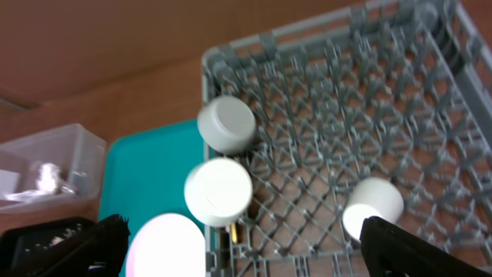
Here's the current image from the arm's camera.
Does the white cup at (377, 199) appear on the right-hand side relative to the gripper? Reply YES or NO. YES
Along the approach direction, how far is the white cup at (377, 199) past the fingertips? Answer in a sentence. Depth-wise, along the approach, the white cup at (377, 199) lies in front of the fingers by 8 in.
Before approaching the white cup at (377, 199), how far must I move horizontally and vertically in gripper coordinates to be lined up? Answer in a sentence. Aligning the claw with the white cup at (377, 199) in the gripper frame takes 7 in right and 6 in down.
